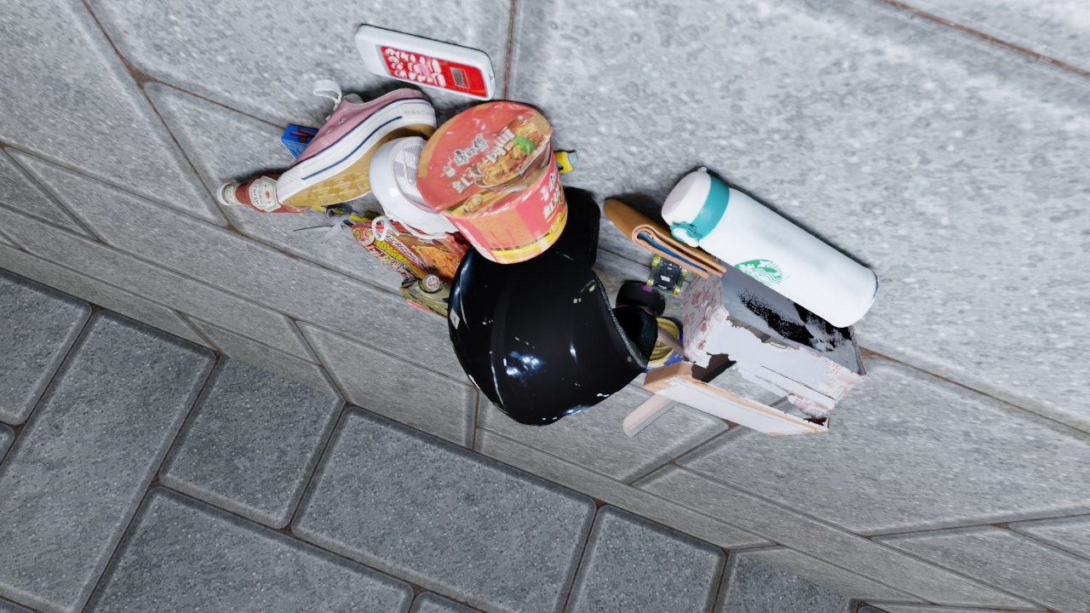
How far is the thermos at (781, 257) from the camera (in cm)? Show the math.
Edges: (671, 191), (868, 311)
Real size parallel to the image plane ≈ 22.5 cm
Apparent size = √((868 − 671)² + (311 − 191)²) = 231 px
Focal length ≈ 780 px
Depth = focal length × real size / apparent size = 780 × 22.5 / 231 = 76.0 cm
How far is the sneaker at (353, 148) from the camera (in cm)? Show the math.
Edges: (278, 201), (432, 104)
Real size parallel to the image plane ≈ 19.8 cm
Apparent size = √((432 − 278)² + (201 − 104)²) = 182 px
Depth = focal length × real size / apparent size = 780 × 19.8 / 182 = 84.9 cm
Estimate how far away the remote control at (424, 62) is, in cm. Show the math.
Edges: (355, 45), (494, 77)
Real size parallel to the image plane ≈ 13.3 cm
Apparent size = √((494 − 355)² + (77 − 45)²) = 143 px
Depth = focal length × real size / apparent size = 780 × 13.3 / 143 = 72.5 cm
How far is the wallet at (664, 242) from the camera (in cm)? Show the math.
Edges: (603, 206), (722, 275)
Real size parallel to the image plane ≈ 14.3 cm
Apparent size = √((722 − 603)² + (275 − 206)²) = 138 px
Depth = focal length × real size / apparent size = 780 × 14.3 / 138 = 80.8 cm
